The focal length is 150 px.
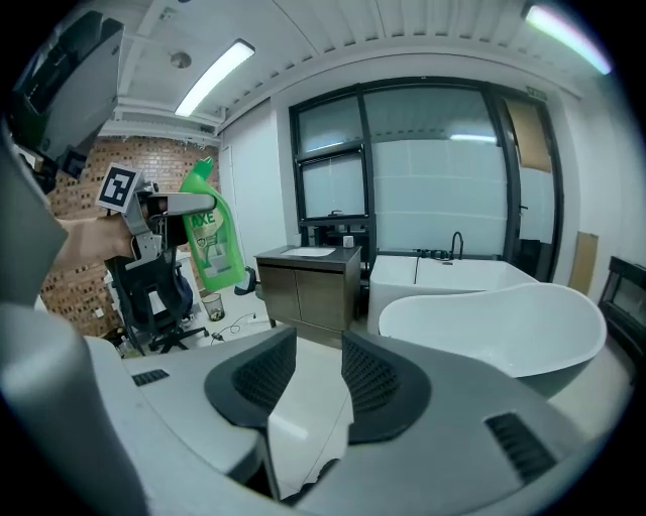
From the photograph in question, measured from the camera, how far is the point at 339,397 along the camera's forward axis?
28.04 inches

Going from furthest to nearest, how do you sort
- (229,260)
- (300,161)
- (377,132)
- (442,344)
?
(300,161) → (377,132) → (442,344) → (229,260)

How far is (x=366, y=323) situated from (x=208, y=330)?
162.0cm

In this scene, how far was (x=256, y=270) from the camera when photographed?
2169 millimetres

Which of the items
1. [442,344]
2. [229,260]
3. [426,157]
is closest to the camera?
[229,260]

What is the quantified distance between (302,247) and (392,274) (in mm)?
838

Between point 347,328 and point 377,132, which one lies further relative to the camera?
point 377,132

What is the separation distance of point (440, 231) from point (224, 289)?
120.65 inches

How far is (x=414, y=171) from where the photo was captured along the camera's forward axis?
1.27 metres

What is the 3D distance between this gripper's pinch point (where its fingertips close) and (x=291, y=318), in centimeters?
121.0

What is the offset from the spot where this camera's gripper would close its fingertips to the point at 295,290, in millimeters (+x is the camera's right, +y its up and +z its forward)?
(-177, -182, 987)

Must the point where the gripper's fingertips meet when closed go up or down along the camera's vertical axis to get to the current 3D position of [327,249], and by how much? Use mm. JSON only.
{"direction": "up", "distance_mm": 128}

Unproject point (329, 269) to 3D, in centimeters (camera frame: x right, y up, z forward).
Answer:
(5.5, -6.6, 91.5)

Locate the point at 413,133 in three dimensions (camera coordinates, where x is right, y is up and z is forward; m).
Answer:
(0.952, 1.286, 1.155)

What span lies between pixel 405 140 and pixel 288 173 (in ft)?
4.42

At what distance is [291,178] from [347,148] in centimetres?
74.9

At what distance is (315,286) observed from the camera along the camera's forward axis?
100.1cm

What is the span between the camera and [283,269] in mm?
1089

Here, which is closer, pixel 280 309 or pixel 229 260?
pixel 229 260

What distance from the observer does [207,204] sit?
0.655 feet

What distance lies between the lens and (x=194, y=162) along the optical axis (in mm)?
1646

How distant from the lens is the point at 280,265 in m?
1.10

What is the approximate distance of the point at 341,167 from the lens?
1557 millimetres

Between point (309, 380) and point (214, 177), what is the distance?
290.5 cm

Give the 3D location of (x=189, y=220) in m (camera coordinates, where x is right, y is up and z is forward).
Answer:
(-0.212, 0.063, 0.199)

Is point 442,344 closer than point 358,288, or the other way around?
point 442,344

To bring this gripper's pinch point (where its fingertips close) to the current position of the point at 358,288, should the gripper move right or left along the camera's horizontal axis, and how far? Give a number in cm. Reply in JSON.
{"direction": "right", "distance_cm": 34.0}
